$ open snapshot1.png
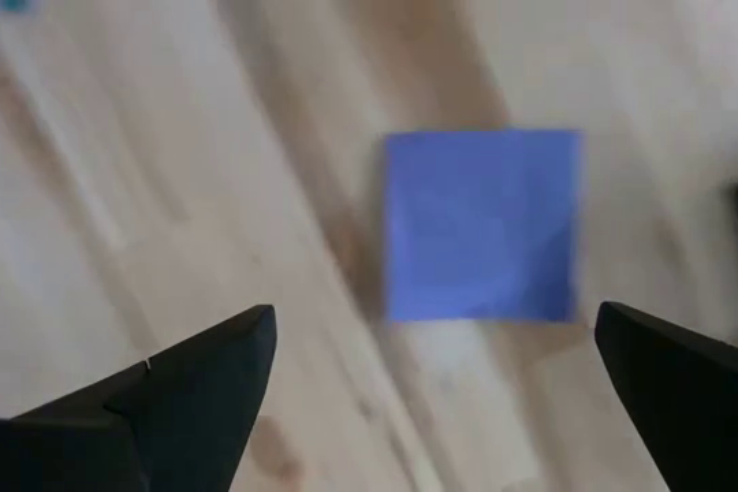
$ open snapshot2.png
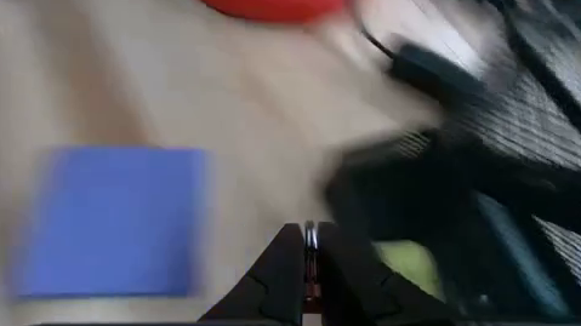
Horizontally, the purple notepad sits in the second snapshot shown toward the left.
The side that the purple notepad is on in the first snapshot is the right.
